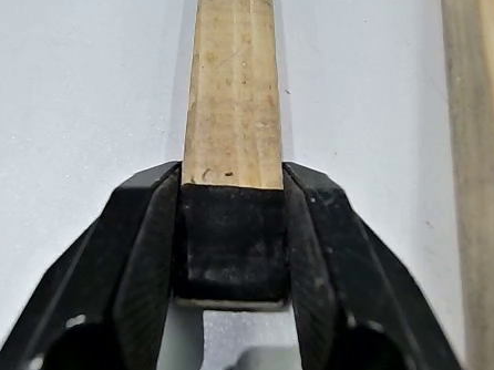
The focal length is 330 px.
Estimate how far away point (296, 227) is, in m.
0.077
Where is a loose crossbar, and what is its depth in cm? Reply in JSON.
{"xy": [234, 61], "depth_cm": 11.2}
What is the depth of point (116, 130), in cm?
11.1
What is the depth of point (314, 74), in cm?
12.5
